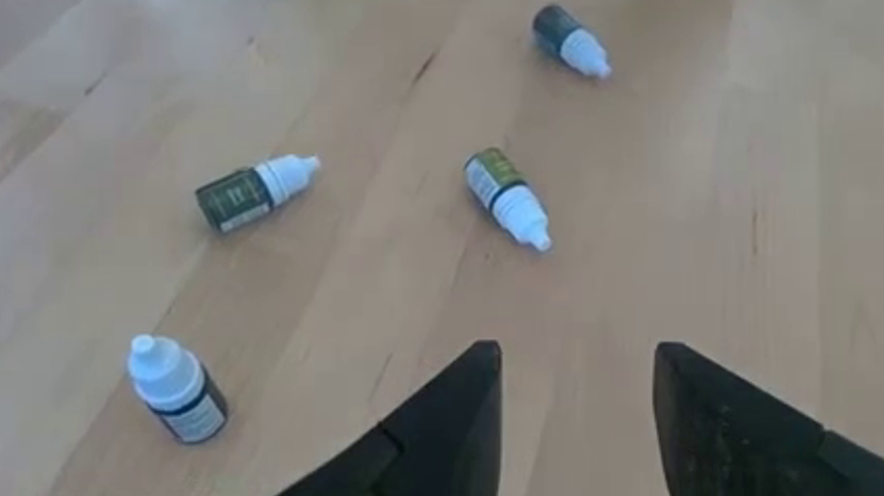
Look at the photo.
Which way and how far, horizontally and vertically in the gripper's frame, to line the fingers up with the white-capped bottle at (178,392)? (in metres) The gripper should go 0.105 m to the left and 0.042 m down.
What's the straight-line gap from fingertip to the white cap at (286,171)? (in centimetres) The white cap at (286,171) is 19.2 cm away.
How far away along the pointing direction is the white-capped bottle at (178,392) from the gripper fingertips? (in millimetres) 71 mm.
